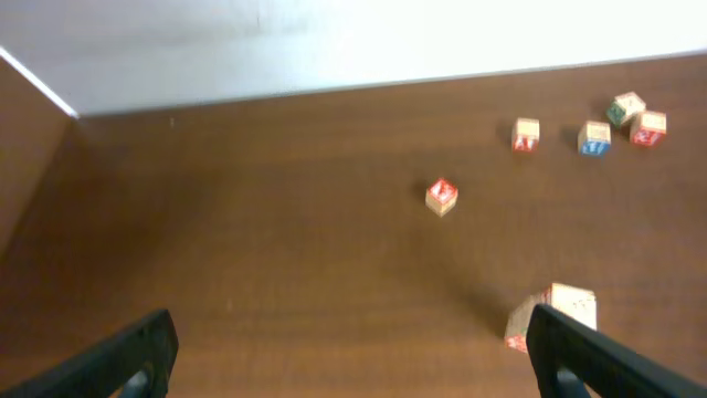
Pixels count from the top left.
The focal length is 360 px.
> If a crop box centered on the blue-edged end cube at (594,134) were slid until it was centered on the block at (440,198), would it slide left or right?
left
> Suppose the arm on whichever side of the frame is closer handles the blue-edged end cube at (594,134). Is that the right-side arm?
yes
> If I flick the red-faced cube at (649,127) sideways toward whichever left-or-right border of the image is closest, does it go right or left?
right
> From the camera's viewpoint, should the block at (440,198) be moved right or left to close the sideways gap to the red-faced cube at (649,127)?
right
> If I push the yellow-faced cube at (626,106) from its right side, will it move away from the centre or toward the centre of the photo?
toward the centre
